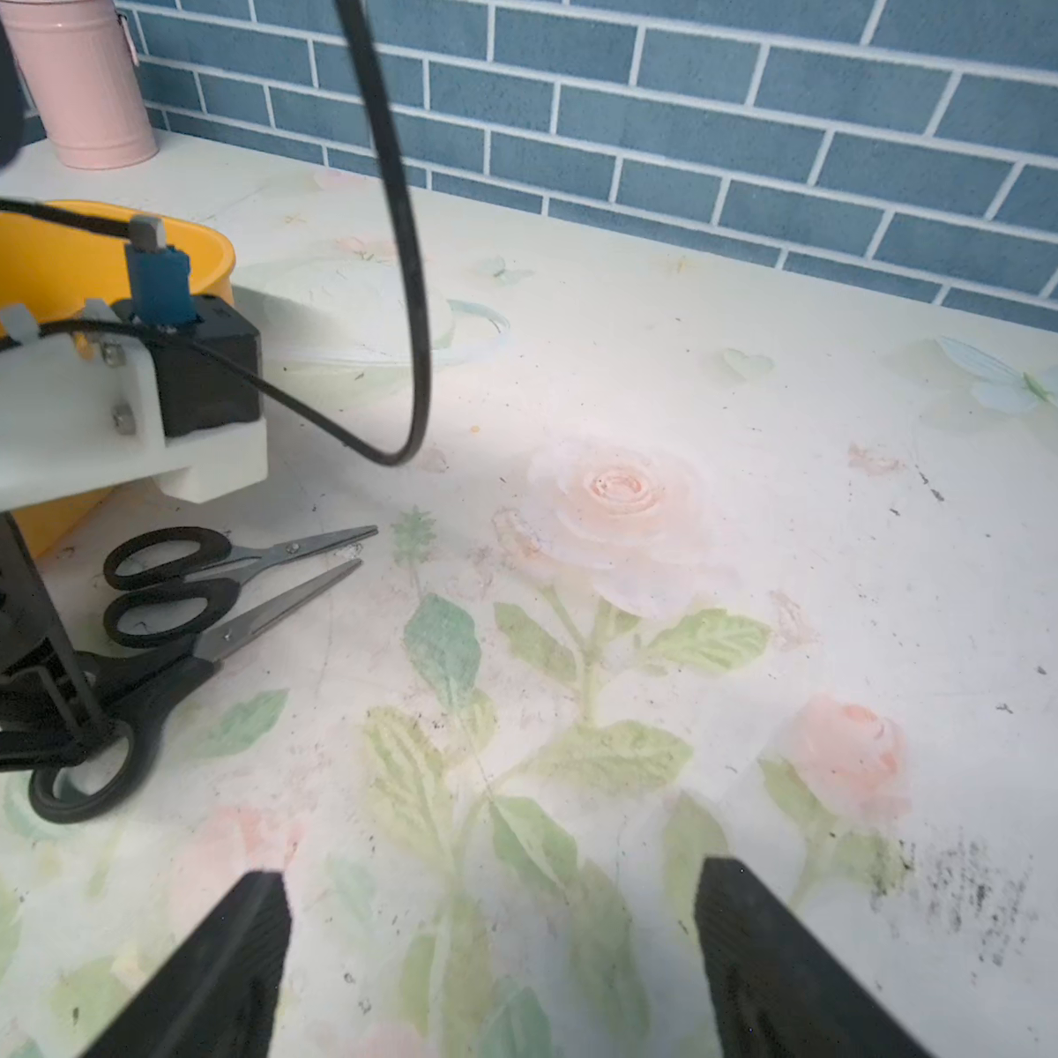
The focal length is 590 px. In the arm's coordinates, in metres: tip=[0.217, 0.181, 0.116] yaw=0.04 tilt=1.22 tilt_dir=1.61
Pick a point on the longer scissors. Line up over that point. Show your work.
Longer scissors: pixel (256, 624)
Where the gripper would land: (475, 1007)
Gap right in the picture ≈ -0.095 m
Gap up in the picture ≈ 0.124 m
Picture right, in the arm's axes = (cos(yaw), sin(yaw)) = (cos(0.04), sin(0.04)) = (0.999, 0.040)
Picture up, in the arm's axes = (-sin(yaw), cos(yaw)) = (-0.040, 0.999)
Move = gap right × picture right + gap up × picture up = -0.095 × (0.999, 0.040) + 0.124 × (-0.040, 0.999) = (-0.100, 0.120) m
New position = tip + move = (0.217, 0.181) + (-0.100, 0.120) = (0.117, 0.301) m
Length of the move = √((-0.100)² + 0.120²) = 0.156 m
Lined up before the move (within 0.02 m)? 0.156 ≥ 0.02, so no
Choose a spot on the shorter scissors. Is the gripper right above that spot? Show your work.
Shorter scissors: pixel (208, 555)
Where the gripper would land: (475, 1007)
Gap right in the picture ≈ -0.124 m
Gap up in the picture ≈ 0.156 m
Picture right, in the arm's axes = (cos(yaw), sin(yaw)) = (cos(0.04), sin(0.04)) = (0.999, 0.040)
Picture up, in the arm's axes = (-sin(yaw), cos(yaw)) = (-0.040, 0.999)
Move = gap right × picture right + gap up × picture up = -0.124 × (0.999, 0.040) + 0.156 × (-0.040, 0.999) = (-0.130, 0.151) m
New position = tip + move = (0.217, 0.181) + (-0.130, 0.151) = (0.087, 0.332) m
Length of the move = √((-0.130)² + 0.151²) = 0.199 m
Lined up (within 0.02 m)? 0.199 ≥ 0.02, so no
